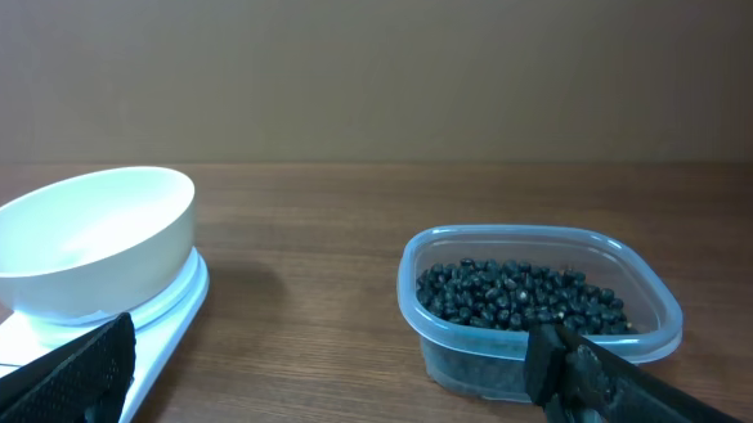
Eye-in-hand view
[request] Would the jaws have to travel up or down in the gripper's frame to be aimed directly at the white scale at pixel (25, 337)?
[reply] Go down.
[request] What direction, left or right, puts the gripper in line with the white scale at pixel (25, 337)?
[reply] From what I can see, left.
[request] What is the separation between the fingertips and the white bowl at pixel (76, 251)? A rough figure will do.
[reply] Looks like 376 mm.
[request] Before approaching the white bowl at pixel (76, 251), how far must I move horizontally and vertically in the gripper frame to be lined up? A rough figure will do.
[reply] Move the gripper 242 mm left and 139 mm down.
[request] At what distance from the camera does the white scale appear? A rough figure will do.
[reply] Looks like 320 mm.
